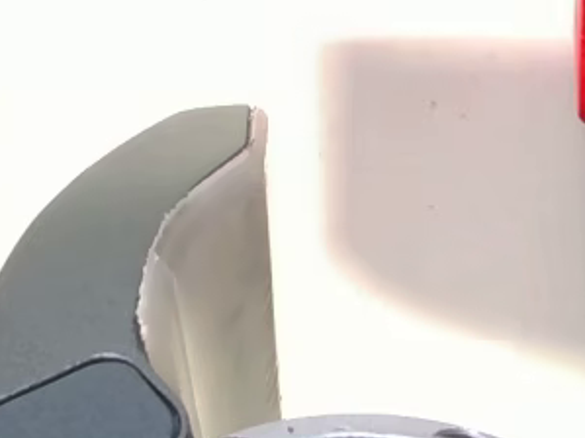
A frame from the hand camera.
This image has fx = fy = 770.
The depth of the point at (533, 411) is 8.5 inches.
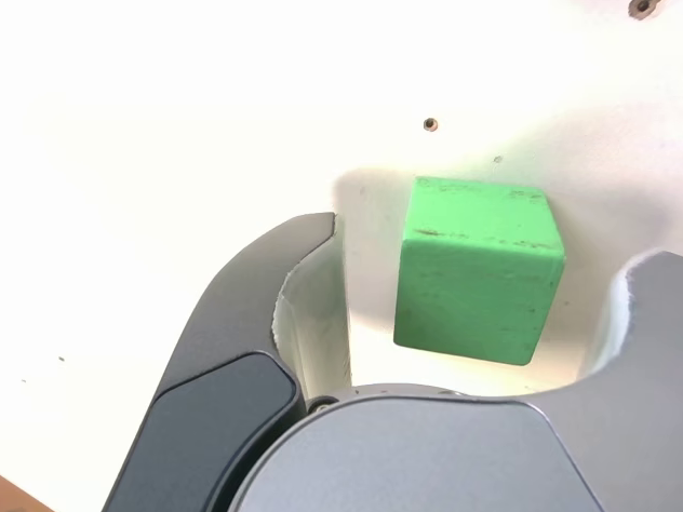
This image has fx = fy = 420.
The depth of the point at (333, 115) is 5.2 inches.
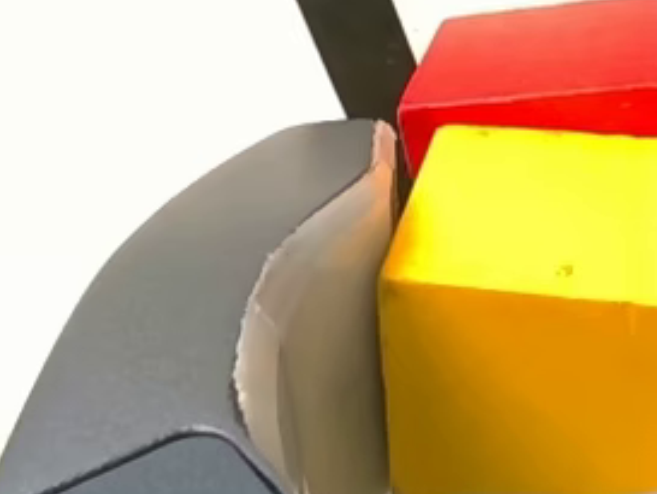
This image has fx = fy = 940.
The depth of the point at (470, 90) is 5.5 inches.
